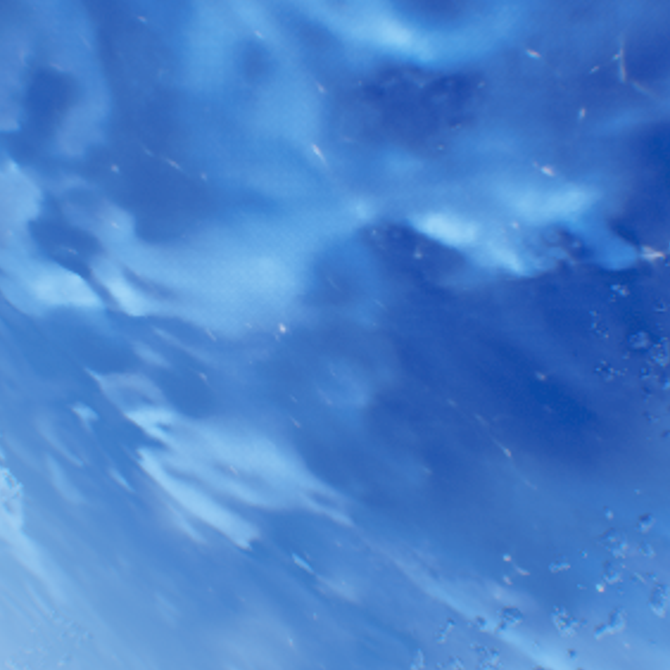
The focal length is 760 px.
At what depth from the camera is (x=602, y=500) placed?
9.27 metres

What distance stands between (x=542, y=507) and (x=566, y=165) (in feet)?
15.0

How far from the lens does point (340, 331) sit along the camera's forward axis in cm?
991

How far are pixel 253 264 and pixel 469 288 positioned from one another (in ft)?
9.94

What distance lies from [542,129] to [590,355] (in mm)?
2511

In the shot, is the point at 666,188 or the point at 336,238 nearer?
the point at 666,188

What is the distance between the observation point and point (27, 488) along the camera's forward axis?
18093mm

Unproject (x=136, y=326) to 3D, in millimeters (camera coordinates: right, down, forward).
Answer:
(-3259, -152, 12181)

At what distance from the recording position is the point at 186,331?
1158 cm

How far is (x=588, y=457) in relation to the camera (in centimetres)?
902

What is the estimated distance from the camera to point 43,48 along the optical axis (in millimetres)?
9827

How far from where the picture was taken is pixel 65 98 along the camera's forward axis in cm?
1014

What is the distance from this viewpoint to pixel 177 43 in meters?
8.70

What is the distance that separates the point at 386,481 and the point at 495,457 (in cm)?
194

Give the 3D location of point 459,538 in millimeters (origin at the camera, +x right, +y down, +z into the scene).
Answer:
(1718, 2847, 10958)

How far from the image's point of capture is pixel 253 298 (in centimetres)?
1042

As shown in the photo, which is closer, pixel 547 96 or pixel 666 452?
pixel 547 96

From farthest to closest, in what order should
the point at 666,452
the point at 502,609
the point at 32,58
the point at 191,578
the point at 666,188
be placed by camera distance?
1. the point at 191,578
2. the point at 502,609
3. the point at 32,58
4. the point at 666,452
5. the point at 666,188

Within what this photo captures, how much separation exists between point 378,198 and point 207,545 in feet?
29.7

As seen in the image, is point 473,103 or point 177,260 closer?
point 473,103

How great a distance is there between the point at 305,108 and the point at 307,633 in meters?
10.4

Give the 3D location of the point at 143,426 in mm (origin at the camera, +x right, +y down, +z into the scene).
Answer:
(-3534, 1648, 13758)

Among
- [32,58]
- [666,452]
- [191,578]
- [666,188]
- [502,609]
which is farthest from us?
[191,578]
